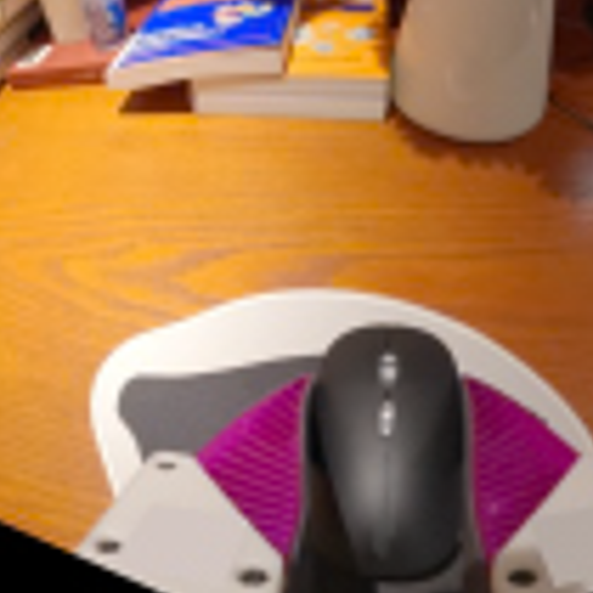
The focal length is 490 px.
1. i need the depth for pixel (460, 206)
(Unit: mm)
Around 297 millimetres.
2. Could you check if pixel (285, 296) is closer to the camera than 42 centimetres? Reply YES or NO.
YES
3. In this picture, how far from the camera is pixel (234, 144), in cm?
It's 34.4 centimetres away.
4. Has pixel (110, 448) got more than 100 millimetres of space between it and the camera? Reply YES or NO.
YES
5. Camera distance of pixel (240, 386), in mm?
I'd estimate 244 millimetres.
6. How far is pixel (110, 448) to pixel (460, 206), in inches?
I get 9.8 inches.
